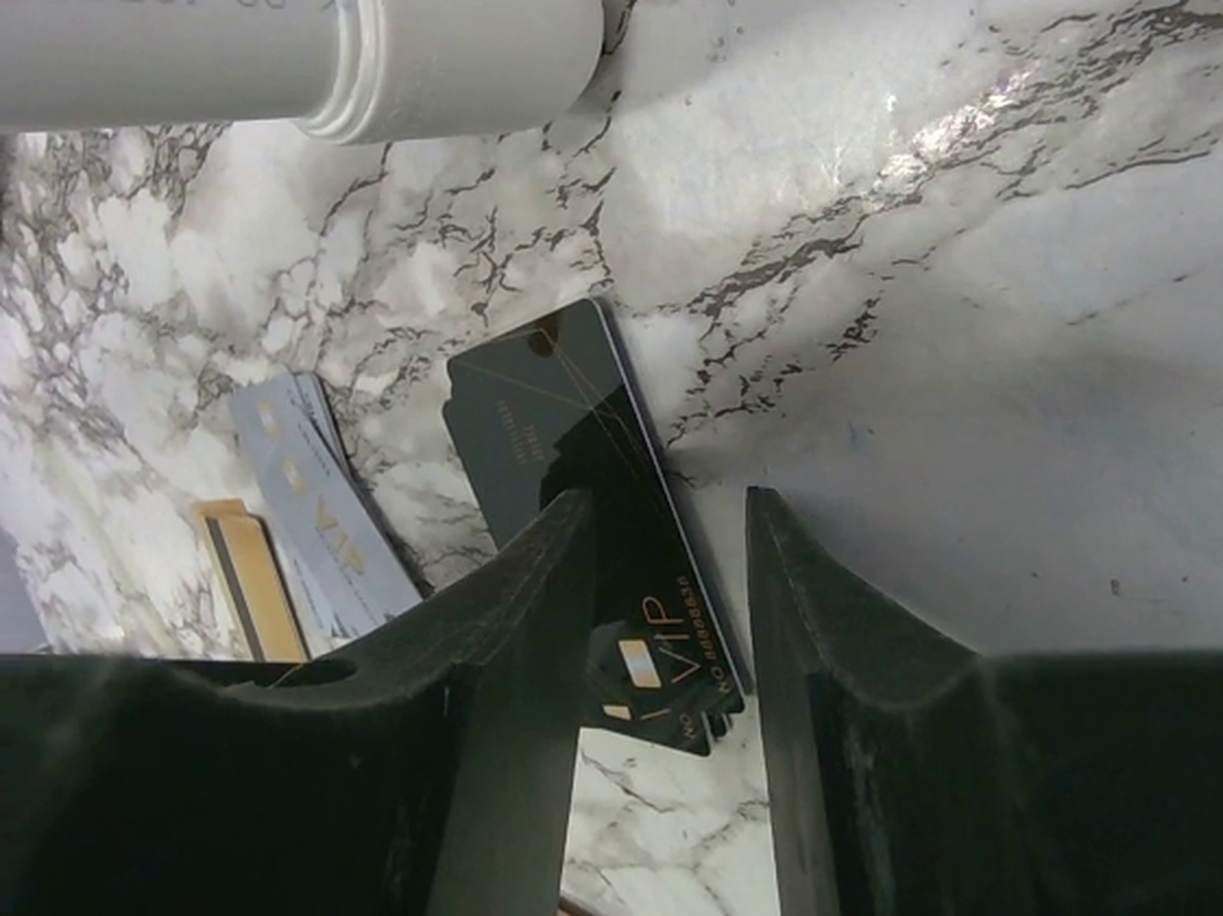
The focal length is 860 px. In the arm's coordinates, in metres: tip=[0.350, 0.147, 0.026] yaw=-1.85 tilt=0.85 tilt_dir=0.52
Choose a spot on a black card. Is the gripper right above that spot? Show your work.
Black card: at (539, 413)
Spot straight below the gripper: (712, 486)
Error right in the picture ≈ -0.041 m
Error up in the picture ≈ 0.007 m
Picture right, in the arm's axes = (cos(yaw), sin(yaw)) = (cos(-1.85), sin(-1.85)) = (-0.276, -0.961)
Picture up, in the arm's axes = (-sin(yaw), cos(yaw)) = (0.961, -0.276)
Move = error right × picture right + error up × picture up = -0.041 × (-0.276, -0.961) + 0.007 × (0.961, -0.276) = (0.018, 0.037) m
New position = tip + move = (0.350, 0.147) + (0.018, 0.037) = (0.368, 0.184) m
Length of the move = √(0.018² + 0.037²) = 0.041 m
Lined up (within 0.02 m)? 0.041 ≥ 0.02, so no
